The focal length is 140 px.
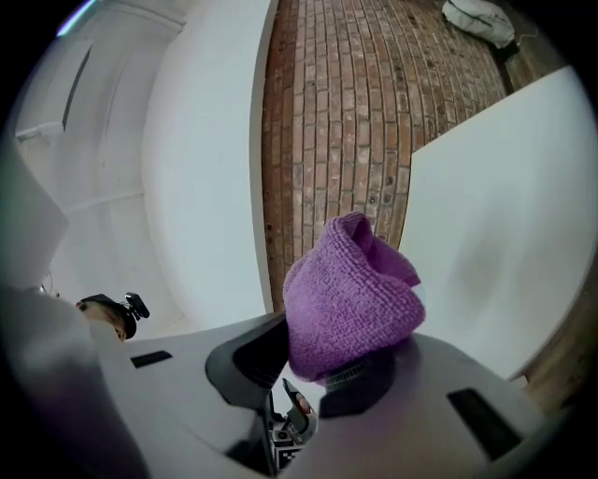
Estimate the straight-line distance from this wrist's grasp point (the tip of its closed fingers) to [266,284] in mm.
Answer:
786

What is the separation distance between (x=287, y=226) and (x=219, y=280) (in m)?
0.65

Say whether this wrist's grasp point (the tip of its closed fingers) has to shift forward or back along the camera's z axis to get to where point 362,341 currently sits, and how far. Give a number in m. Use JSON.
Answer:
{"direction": "back", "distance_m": 0.050}

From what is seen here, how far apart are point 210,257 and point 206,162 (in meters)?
0.60

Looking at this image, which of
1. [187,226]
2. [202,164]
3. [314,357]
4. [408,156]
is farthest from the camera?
[187,226]

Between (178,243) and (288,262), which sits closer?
(288,262)

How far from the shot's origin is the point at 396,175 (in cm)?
49.3

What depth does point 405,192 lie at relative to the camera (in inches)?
19.68

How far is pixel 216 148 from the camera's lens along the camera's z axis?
0.57 metres

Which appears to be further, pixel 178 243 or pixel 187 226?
pixel 178 243

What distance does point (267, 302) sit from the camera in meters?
0.85

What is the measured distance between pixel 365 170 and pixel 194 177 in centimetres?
93.2

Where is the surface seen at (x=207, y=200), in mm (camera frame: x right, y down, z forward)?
(-541, -236, 698)

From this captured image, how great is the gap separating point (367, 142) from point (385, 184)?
0.637 feet

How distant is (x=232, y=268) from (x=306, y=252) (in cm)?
46.8

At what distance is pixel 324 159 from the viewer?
576 mm

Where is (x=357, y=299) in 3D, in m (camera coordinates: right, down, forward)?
(0.026, 0.028, 0.062)

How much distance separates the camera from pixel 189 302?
4.524 ft

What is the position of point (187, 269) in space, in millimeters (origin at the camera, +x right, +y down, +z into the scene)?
(-1072, 258, 1081)

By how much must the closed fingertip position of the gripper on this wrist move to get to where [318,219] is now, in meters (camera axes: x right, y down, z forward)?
(0.081, -0.164, 0.574)

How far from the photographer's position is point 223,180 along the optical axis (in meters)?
0.61

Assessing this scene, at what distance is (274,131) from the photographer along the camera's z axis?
600 mm

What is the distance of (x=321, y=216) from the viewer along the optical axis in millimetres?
669

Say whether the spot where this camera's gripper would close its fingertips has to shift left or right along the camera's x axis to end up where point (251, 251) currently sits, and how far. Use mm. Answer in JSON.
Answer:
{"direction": "left", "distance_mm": 255}

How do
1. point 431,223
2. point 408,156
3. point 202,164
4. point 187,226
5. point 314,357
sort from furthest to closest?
point 187,226 > point 202,164 > point 408,156 > point 431,223 > point 314,357

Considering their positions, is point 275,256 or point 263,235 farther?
point 275,256

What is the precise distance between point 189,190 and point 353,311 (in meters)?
1.08
